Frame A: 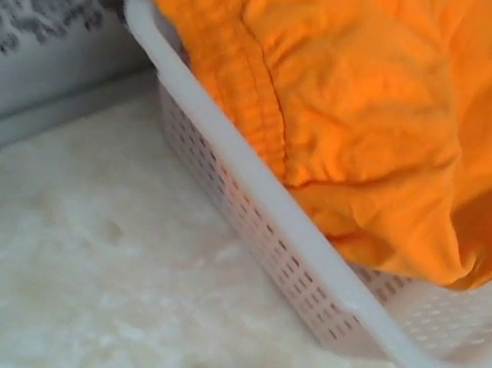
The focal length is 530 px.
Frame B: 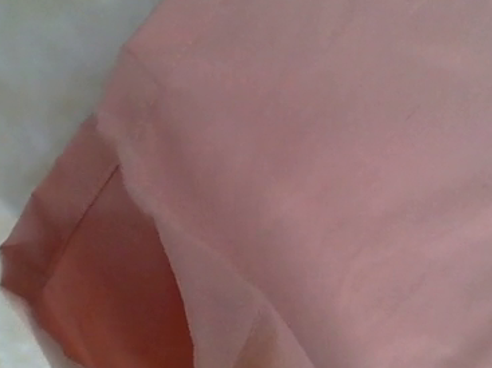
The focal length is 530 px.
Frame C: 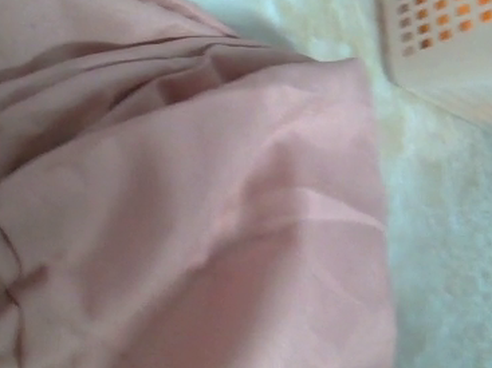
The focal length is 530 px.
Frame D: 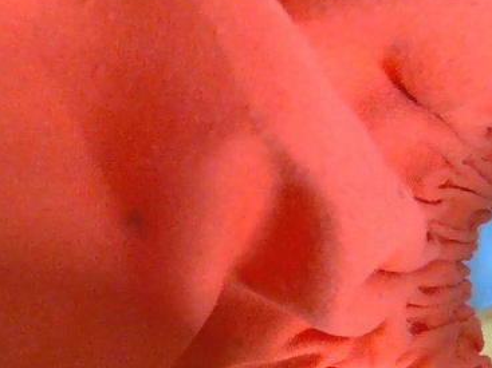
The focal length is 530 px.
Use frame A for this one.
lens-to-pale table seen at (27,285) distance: 28.1 centimeters
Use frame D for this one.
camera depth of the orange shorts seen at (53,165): 6.4 centimeters
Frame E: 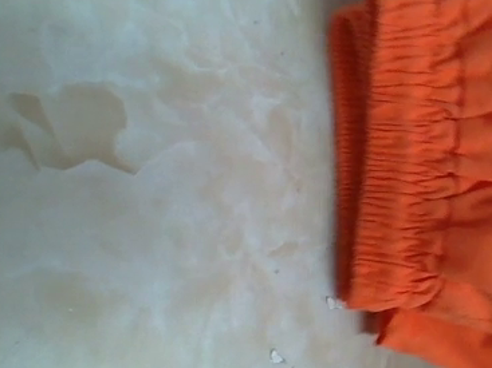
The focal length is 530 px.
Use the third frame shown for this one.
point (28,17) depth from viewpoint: 17.2 centimeters
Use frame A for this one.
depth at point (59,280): 28.9 centimeters
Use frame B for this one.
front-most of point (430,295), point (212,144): point (212,144)
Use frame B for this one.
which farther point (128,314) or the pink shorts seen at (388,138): the pink shorts seen at (388,138)
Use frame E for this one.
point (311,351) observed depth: 24.3 centimeters
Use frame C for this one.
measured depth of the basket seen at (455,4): 35.3 centimeters
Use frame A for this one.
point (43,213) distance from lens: 30.7 centimeters
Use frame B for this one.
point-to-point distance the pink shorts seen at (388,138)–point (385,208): 3.0 centimeters
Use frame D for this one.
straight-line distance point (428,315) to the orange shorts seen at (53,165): 7.4 centimeters
